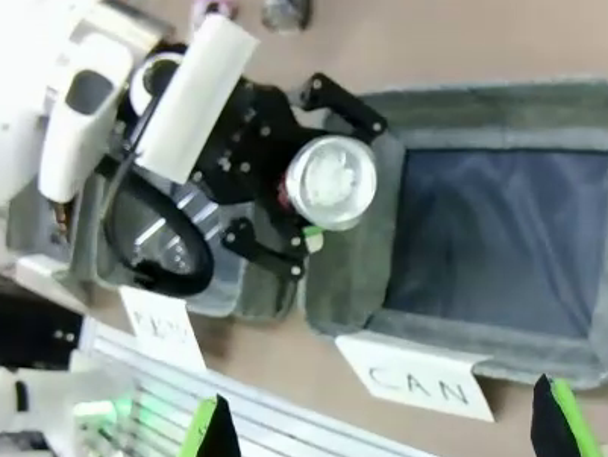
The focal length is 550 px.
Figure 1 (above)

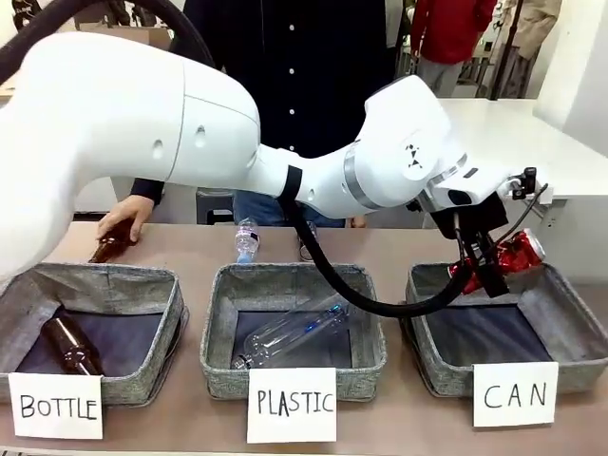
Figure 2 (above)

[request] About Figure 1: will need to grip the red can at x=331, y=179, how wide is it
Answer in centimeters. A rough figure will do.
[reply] 5
